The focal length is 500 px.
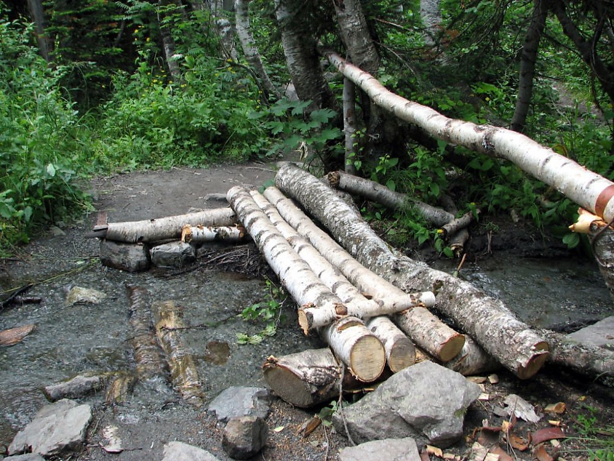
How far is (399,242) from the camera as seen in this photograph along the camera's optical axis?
5211mm

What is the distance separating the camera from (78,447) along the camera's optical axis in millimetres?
2781

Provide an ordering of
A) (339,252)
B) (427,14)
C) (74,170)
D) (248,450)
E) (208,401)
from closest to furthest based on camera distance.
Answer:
(248,450) < (208,401) < (339,252) < (74,170) < (427,14)

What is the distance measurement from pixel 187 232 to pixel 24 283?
5.22 ft

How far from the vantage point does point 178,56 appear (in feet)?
30.9

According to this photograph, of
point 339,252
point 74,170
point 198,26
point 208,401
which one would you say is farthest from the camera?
point 198,26

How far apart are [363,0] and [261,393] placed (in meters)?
4.47

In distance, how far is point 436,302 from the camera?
3711 millimetres

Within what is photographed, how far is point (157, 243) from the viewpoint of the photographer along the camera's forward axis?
17.6 feet

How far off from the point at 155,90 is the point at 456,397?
8.56 meters

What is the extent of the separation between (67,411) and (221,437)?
980 millimetres

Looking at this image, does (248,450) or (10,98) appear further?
(10,98)

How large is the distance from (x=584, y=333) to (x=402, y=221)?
2.26 m

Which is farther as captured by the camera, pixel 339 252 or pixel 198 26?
pixel 198 26

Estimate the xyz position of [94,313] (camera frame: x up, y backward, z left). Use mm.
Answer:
(-721, -4328, 1839)

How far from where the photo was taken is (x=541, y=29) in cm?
532

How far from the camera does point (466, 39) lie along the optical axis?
5.83 m

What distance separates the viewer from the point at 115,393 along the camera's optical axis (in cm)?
329

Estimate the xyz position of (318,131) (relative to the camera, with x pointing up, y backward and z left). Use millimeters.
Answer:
(1212, -6141, -140)

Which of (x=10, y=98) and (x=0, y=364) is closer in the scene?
(x=0, y=364)

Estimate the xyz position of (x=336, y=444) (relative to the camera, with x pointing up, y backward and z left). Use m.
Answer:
(-1.21, -2.81, -0.16)

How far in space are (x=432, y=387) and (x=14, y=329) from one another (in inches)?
132

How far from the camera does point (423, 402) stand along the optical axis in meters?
2.71
